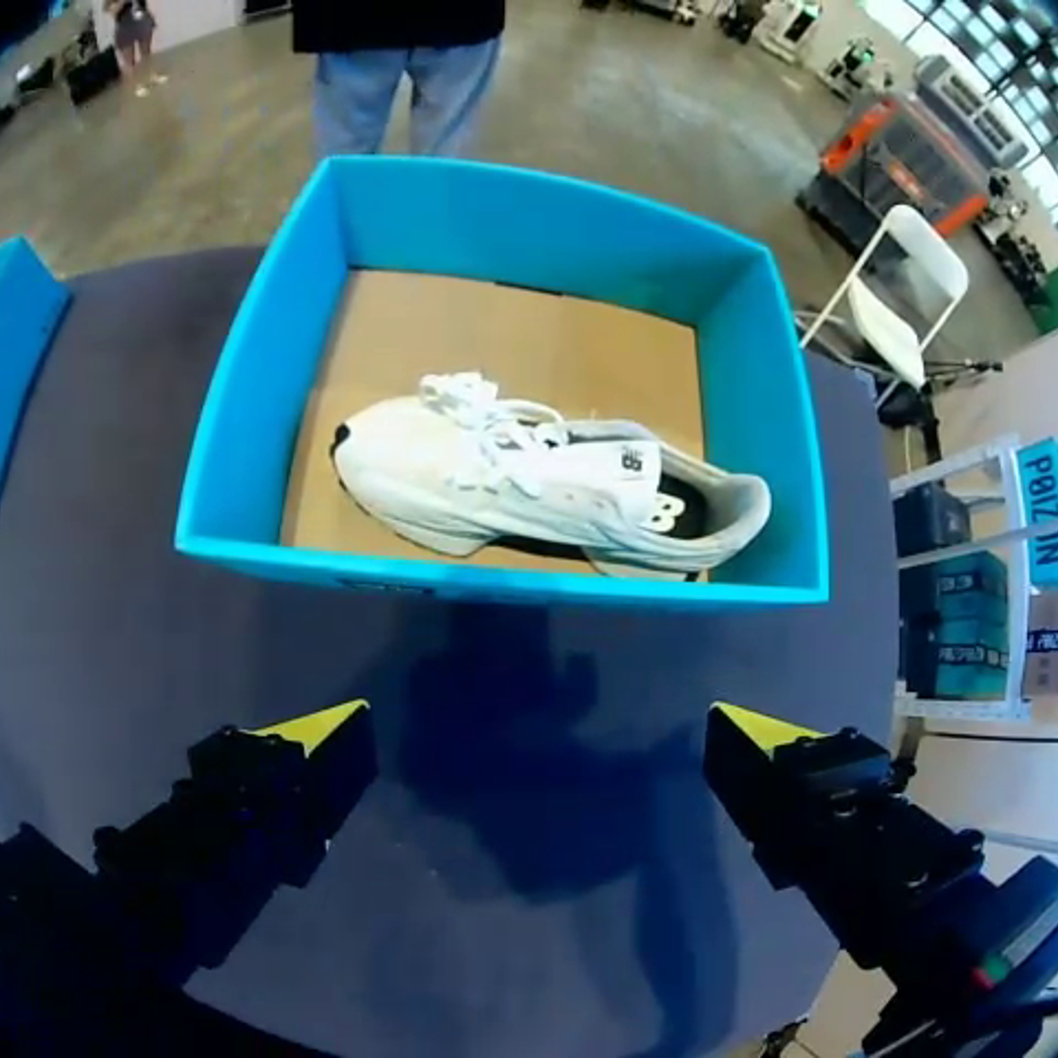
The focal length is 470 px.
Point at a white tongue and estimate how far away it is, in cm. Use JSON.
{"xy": [627, 468], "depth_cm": 25.8}
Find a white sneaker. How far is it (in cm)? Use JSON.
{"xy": [459, 468], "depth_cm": 27.1}
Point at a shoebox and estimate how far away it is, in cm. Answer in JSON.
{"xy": [602, 303], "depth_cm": 41.1}
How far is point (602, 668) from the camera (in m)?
0.356
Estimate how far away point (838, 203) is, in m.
1.854
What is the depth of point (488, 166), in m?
0.256
